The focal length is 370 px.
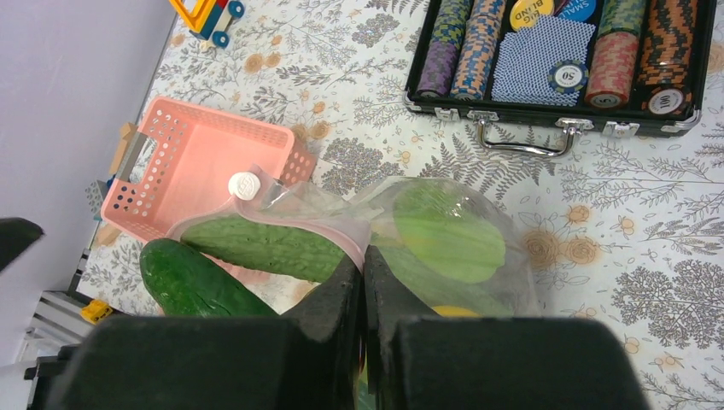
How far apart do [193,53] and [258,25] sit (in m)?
0.151

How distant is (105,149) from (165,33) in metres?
0.269

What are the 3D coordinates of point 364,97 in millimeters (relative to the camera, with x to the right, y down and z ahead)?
(-2, -161, 533)

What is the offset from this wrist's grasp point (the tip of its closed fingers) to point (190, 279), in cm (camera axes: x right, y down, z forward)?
(-9.4, 2.0, 4.9)

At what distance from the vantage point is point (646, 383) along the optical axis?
33.8cm

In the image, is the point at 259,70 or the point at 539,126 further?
the point at 259,70

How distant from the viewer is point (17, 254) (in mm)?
178

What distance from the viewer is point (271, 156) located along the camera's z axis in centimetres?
56.6

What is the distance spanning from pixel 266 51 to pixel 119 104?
37.0 cm

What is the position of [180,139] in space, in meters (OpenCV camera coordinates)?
(-0.323, -0.121, 0.640)

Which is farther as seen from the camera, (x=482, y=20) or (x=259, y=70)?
(x=259, y=70)

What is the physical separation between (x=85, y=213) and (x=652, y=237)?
931 millimetres

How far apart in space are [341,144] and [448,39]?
0.194m

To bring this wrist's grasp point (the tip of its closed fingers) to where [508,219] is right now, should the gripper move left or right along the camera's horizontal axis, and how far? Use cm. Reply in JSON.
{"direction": "right", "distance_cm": 16.2}

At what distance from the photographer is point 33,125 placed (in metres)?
0.642

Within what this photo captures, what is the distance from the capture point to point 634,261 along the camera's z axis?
36.4 centimetres

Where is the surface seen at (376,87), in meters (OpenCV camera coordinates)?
(0.015, -0.174, 0.529)

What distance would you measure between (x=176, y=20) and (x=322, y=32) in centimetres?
38.2

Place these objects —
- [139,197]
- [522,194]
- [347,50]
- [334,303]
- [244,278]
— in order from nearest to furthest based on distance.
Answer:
[334,303], [522,194], [244,278], [347,50], [139,197]

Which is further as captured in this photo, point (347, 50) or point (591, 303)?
point (347, 50)

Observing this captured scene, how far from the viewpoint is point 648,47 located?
37.4 centimetres

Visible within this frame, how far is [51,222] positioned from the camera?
688 mm

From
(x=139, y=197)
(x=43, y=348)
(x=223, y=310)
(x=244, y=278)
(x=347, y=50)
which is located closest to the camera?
(x=223, y=310)

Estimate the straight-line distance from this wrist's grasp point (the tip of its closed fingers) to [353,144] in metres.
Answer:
0.385

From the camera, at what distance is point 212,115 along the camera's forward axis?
21.46 inches

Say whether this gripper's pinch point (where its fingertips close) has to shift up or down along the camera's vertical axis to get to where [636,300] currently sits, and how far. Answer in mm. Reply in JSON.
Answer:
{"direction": "down", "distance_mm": 70}

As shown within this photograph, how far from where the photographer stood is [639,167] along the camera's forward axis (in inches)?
15.07
